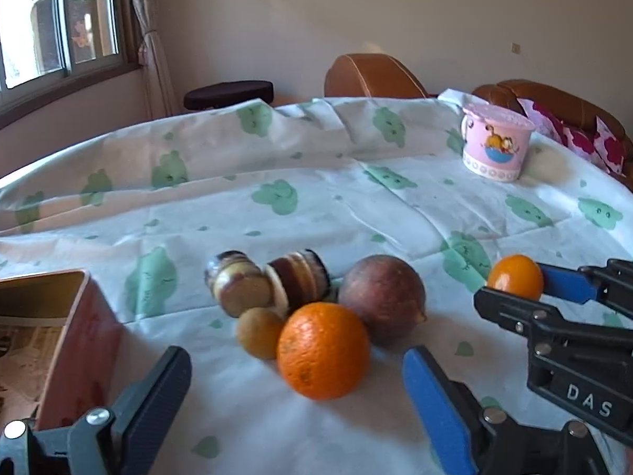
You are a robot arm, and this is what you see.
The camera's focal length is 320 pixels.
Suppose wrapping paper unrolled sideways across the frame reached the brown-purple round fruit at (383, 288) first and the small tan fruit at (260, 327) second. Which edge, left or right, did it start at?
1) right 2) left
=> 1)
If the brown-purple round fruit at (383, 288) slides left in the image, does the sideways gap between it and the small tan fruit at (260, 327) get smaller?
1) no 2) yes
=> 2)
